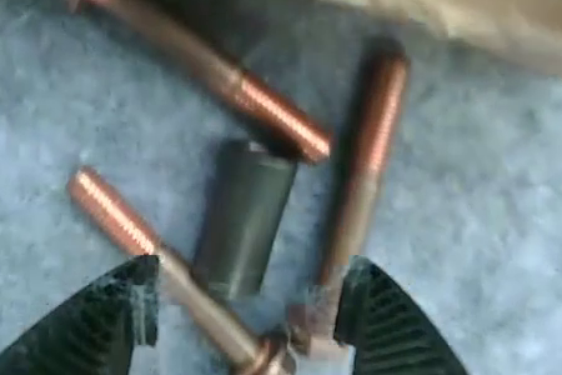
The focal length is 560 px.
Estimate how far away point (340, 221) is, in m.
0.137
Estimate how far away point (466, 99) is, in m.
0.138
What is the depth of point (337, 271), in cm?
13.8
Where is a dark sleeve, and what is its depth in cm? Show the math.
Pixel: (245, 216)
Edge pixels: (215, 297), (263, 146)
Span in the image = sqrt((263 - 215)^2 + (297 - 146)^2) = 158 px
True span: about 3.8 cm
Depth = focal length * true span / span in the image = 560 * 3.8 / 158 = 13.5 cm
